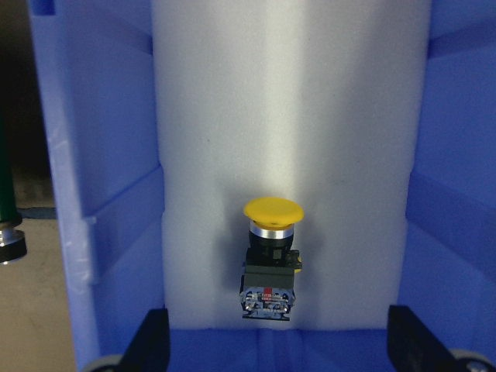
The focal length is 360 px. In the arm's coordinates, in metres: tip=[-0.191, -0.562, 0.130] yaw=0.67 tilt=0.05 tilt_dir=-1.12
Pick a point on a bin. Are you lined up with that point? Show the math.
Bin: at (94, 46)
Going straight down, the gripper lands at: (269, 257)
Offset right in the image ≈ -0.073 m
Offset up in the image ≈ 0.118 m
Image right, in the arm's axes = (cos(yaw), sin(yaw)) = (cos(0.67), sin(0.67)) = (0.784, 0.621)
Image up, in the arm's axes = (-sin(yaw), cos(yaw)) = (-0.621, 0.784)
Move = offset right · image right + offset up · image up = -0.073 · (0.784, 0.621) + 0.118 · (-0.621, 0.784) = (-0.131, 0.047) m
New position = tip + move = (-0.191, -0.562) + (-0.131, 0.047) = (-0.322, -0.515) m
Distance to move = √((-0.131)² + 0.047²) = 0.139 m
Lined up (within 0.02 m)? 0.139 ≥ 0.02, so no
